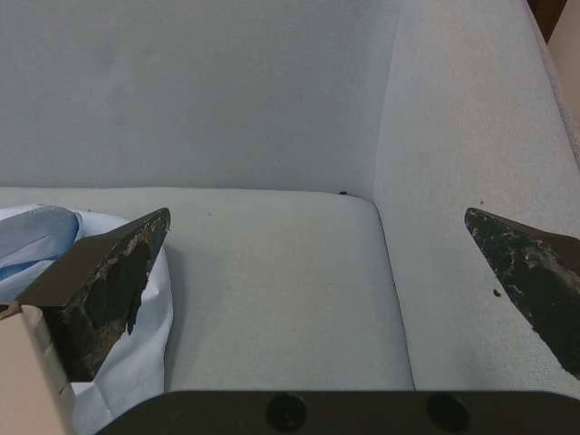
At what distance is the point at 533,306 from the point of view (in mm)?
86

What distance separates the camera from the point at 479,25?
26.6 centimetres

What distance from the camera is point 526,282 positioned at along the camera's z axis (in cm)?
8.9

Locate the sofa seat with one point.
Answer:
(273,273)

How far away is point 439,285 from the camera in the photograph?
0.31 m

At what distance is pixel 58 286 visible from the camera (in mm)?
71

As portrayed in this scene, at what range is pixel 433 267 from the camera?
324 millimetres

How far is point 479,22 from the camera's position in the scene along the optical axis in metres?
0.27

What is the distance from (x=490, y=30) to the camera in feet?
0.84
